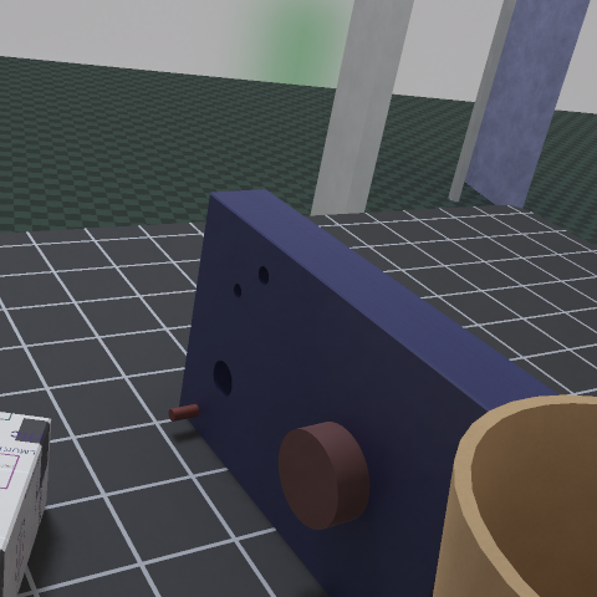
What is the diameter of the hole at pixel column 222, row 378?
~1.2 cm.
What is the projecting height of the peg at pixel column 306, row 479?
~1.0 cm.
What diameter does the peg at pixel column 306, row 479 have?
~2.7 cm.
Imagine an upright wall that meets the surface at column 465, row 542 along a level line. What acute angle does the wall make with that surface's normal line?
~82 degrees.
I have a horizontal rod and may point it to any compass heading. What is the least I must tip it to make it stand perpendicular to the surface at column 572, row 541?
~8 degrees.
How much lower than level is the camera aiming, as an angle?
~26 degrees.
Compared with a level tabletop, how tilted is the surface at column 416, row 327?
~0 degrees.
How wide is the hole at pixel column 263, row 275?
~0.6 cm.
